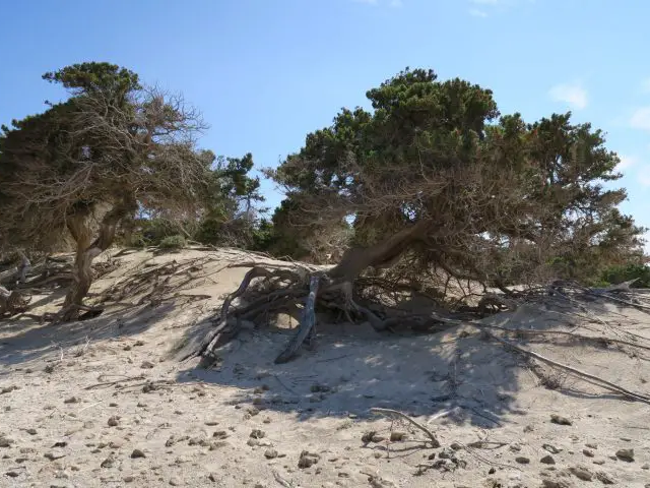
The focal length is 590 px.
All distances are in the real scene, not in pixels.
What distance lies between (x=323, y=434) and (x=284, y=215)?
6.16 meters

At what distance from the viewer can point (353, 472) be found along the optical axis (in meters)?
4.11

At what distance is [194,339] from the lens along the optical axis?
27.8 feet

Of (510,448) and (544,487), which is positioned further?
(510,448)

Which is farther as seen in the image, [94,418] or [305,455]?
[94,418]

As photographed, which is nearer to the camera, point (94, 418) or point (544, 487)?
point (544, 487)

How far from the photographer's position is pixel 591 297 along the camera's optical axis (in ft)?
28.6

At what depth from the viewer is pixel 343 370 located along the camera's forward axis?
274 inches

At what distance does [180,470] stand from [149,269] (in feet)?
32.5

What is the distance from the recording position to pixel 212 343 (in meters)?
7.77

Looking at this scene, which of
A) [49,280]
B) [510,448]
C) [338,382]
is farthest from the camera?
[49,280]

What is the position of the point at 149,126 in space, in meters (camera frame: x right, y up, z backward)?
(-3.17, 2.13, -10.70)

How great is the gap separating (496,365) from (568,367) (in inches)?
31.8

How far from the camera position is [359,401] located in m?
5.89

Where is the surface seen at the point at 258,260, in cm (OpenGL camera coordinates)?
(-145, -37, -1288)

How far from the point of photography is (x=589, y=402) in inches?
222

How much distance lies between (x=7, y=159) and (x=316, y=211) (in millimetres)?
5941

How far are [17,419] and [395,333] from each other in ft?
17.4

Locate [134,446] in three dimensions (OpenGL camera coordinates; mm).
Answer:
(-1527, -1625, -4735)

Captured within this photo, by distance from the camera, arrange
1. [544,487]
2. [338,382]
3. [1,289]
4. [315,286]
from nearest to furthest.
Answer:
1. [544,487]
2. [338,382]
3. [315,286]
4. [1,289]

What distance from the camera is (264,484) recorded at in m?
4.00

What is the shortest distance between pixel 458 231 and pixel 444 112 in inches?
71.4

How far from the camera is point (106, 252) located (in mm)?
15868
